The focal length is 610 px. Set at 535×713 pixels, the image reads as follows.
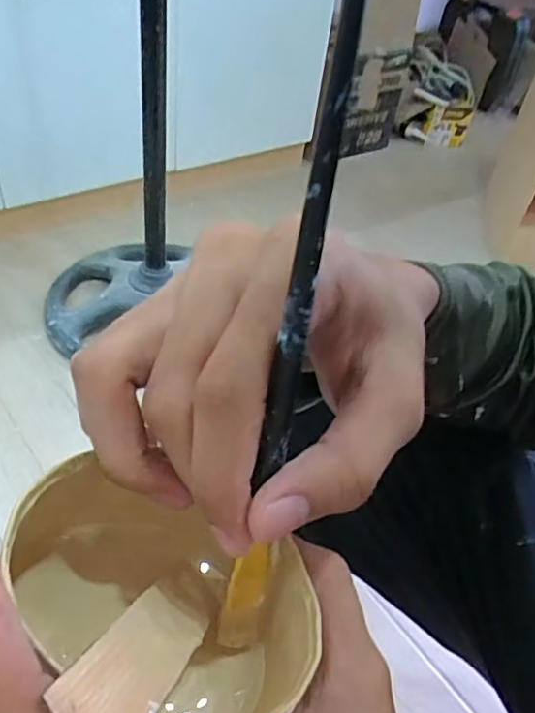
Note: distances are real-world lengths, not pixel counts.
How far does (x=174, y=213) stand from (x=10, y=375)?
0.53m

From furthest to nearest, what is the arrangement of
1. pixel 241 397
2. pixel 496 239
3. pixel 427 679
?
pixel 496 239, pixel 427 679, pixel 241 397

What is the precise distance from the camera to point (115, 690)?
0.376ft

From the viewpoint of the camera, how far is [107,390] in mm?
160

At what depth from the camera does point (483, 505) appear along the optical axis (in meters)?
0.41

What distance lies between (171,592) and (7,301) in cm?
112.2

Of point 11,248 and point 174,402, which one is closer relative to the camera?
point 174,402

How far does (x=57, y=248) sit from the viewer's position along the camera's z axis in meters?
1.28

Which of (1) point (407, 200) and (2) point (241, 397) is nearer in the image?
(2) point (241, 397)

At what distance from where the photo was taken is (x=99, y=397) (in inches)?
6.28

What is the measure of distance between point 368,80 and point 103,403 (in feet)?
5.29

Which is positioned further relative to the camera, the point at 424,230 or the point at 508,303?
the point at 424,230

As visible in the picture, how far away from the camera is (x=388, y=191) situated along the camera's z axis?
1.63 metres

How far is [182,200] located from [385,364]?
132.8cm

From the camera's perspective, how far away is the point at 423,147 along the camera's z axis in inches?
70.00

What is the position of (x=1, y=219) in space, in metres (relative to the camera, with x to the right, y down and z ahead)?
(-0.523, -0.262, 1.229)

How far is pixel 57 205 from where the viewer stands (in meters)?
1.28

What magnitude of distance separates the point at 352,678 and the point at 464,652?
0.39 meters

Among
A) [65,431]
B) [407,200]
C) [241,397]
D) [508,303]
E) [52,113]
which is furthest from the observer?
[407,200]

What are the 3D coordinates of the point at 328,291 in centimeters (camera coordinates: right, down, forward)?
(1.5, -1.6, 16.0)

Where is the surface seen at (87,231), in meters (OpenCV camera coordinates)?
(-0.377, -0.255, 1.313)

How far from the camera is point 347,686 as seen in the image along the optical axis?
15.9cm

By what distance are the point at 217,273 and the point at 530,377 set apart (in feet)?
0.87
